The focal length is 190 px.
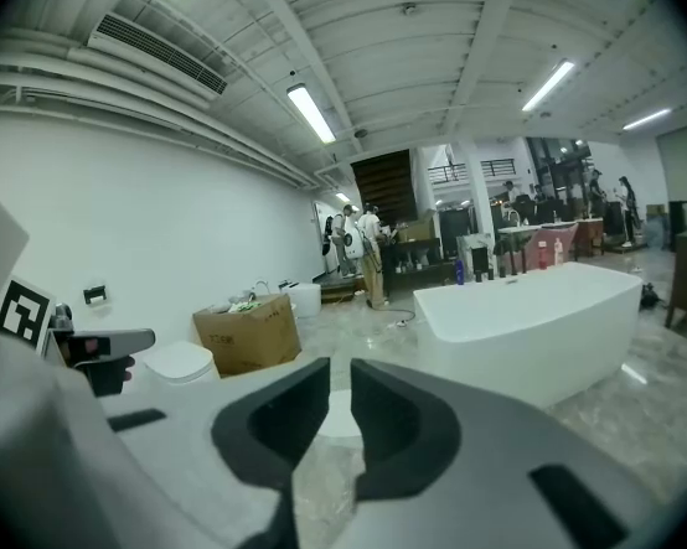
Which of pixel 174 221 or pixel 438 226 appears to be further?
pixel 438 226

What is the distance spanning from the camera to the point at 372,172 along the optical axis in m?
3.97

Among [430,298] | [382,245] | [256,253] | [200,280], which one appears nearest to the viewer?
[430,298]

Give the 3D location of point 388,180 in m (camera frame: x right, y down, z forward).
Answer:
(1.099, -2.274, 4.188)

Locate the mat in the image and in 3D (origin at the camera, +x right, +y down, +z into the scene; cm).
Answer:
(340, 419), at (-1.5, 86.5, 96.3)

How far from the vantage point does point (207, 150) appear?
162.1 centimetres

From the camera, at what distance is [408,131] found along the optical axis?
2858 mm

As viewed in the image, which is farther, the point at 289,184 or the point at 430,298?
the point at 289,184

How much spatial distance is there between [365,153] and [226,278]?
10.280 feet

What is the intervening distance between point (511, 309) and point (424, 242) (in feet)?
7.37

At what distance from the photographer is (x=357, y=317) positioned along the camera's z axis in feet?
8.17

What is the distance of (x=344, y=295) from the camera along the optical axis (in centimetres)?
340.1

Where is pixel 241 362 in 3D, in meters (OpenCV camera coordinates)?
(-0.871, 0.759, 1.410)

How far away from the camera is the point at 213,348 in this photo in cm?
149.1

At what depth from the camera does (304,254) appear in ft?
13.06

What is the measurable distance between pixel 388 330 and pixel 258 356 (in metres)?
1.32

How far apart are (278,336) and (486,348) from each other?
148.3 centimetres

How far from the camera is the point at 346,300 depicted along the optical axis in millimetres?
3354
